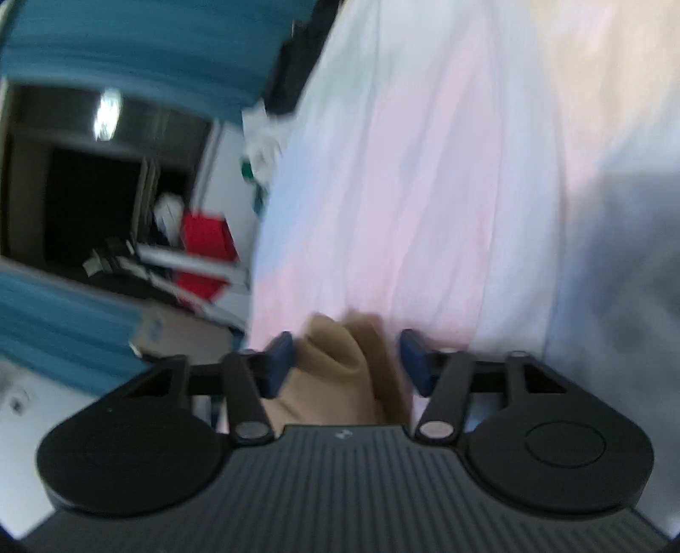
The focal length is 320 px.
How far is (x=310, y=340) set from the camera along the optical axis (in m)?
0.17

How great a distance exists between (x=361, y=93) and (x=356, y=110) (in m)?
0.02

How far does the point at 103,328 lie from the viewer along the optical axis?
1.49 metres

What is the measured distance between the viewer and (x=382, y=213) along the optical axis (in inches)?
8.37

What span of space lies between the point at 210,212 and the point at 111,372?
1.34m

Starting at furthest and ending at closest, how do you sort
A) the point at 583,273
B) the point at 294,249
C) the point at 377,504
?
the point at 294,249, the point at 583,273, the point at 377,504

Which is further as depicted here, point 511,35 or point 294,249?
point 294,249

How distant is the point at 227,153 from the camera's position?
56.40 inches

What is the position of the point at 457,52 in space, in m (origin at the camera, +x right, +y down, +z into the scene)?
(0.078, -0.148, 0.172)

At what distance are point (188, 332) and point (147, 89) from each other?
3.594 feet

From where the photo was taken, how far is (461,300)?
13.9 cm

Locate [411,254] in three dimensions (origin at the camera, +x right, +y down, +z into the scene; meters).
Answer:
(0.038, -0.007, 0.178)

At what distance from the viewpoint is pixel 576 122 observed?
0.10 metres

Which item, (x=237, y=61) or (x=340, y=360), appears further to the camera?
(x=237, y=61)

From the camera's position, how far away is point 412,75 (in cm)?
21.6

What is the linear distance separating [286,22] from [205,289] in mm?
1354

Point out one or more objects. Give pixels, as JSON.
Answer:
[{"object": "bed", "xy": [616, 238]}]

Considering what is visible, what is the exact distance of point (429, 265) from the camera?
163 mm
